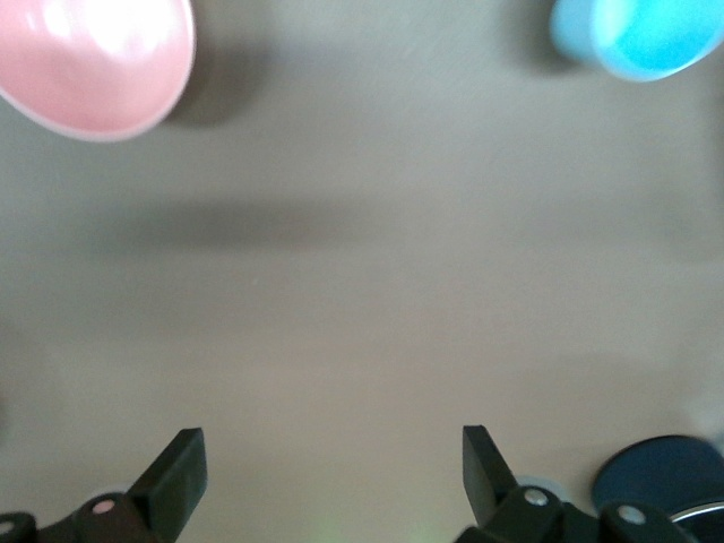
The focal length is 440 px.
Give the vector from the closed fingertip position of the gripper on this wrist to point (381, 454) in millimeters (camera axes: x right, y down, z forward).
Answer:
(30, 148, 337)

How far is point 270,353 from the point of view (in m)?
0.43

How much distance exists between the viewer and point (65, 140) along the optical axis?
1.101ft

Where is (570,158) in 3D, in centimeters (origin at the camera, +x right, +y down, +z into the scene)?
(16.7, -9.3, 35.3)

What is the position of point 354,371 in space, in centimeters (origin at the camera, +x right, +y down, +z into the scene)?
(-1.0, 10.0, 44.4)

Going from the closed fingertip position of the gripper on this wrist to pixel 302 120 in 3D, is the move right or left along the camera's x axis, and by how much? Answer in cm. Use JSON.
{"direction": "left", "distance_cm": 3.7}

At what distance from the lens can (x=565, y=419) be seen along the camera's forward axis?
0.48 meters

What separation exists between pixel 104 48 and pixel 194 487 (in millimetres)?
297

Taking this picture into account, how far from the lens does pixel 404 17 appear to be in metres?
0.30

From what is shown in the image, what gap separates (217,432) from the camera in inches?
18.81

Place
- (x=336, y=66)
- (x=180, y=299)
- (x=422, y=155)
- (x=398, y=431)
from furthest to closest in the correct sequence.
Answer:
(x=398, y=431) → (x=180, y=299) → (x=422, y=155) → (x=336, y=66)

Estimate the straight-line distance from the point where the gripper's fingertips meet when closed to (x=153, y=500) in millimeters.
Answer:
67

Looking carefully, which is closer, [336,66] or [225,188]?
[336,66]

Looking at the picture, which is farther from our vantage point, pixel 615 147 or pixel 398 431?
pixel 398 431

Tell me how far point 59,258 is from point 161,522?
1.140 feet

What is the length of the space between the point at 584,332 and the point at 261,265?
0.32 meters

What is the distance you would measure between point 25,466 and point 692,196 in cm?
73.4

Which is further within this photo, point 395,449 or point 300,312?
point 395,449

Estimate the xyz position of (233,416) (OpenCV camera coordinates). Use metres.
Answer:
(-0.141, 0.154, 0.468)

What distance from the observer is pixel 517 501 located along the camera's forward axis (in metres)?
0.10

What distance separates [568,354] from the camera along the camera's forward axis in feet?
1.46

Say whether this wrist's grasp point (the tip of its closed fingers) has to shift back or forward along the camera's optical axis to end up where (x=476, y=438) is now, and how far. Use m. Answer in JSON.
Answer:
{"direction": "back", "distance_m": 0.029}

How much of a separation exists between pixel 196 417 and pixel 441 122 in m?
0.39

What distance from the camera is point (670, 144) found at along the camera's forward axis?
0.35m

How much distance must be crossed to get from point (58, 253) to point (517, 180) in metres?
0.40

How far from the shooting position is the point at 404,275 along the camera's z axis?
396 mm

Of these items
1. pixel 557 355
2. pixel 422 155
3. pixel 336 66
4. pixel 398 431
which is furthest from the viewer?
pixel 398 431
